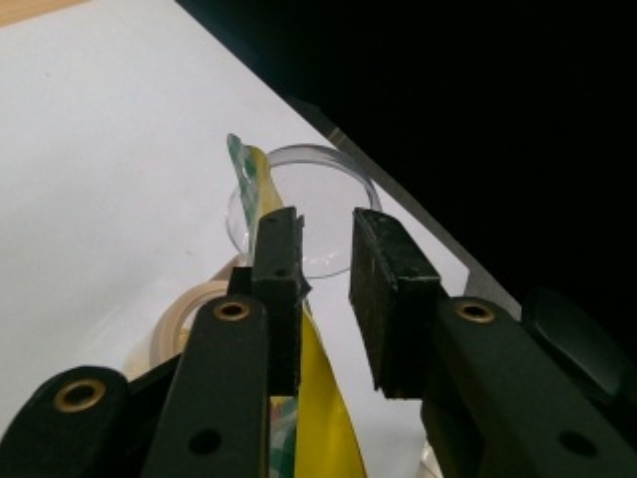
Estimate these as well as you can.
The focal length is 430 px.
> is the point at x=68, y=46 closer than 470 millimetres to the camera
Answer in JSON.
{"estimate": true}
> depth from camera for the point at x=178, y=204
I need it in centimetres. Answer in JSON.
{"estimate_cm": 35.1}
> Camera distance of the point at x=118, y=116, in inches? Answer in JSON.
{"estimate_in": 14.1}
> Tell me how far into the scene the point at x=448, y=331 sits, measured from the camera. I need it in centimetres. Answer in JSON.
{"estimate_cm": 7.2}
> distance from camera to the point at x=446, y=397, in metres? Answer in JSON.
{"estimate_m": 0.076}
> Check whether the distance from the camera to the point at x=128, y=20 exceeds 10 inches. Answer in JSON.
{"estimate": true}
